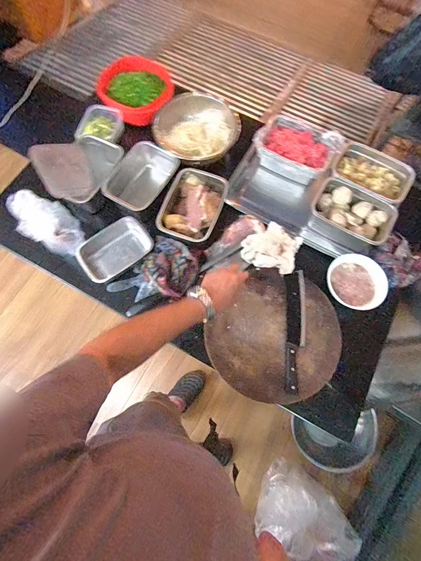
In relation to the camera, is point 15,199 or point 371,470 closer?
point 15,199

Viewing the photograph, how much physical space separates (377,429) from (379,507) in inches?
10.97

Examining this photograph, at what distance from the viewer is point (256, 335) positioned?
68.1cm

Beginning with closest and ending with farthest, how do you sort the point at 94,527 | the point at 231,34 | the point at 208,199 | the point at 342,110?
the point at 94,527 < the point at 208,199 < the point at 342,110 < the point at 231,34

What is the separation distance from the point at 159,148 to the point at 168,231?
0.889 feet

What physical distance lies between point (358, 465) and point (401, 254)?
0.909 metres

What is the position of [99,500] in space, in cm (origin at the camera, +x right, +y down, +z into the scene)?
(-8.4, 16.7, 20.9)

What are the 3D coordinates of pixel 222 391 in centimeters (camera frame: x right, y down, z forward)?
(5.6, 52.0, 129.2)

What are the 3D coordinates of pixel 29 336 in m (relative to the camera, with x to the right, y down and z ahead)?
(-0.886, 0.274, 1.348)

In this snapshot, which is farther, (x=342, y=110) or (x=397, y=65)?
(x=342, y=110)

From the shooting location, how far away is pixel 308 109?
6.563ft

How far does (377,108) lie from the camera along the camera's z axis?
1.829 m

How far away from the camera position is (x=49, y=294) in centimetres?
140.0

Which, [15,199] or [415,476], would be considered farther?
[415,476]

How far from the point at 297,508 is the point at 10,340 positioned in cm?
142.6

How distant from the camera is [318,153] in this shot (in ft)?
2.595

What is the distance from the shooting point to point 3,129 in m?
1.902

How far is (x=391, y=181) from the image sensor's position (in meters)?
0.788

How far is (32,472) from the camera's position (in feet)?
0.619

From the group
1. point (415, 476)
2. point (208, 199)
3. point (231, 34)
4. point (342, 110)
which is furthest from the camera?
point (231, 34)

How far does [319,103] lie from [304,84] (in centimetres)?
17.8

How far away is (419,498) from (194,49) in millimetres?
3083

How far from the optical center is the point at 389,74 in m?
1.336
